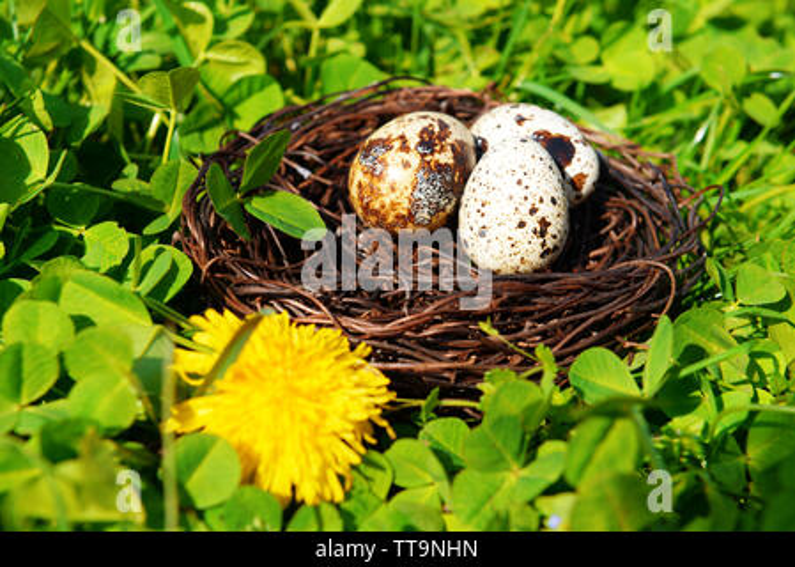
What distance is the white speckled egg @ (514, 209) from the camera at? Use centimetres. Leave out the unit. 23.9
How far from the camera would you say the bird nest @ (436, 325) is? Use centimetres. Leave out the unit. 22.0
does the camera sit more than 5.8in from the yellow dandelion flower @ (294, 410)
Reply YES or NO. YES
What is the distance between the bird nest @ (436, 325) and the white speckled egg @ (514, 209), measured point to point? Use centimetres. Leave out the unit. 3.9
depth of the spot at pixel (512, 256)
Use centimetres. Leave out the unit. 24.1
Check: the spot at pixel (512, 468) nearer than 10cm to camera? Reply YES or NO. NO
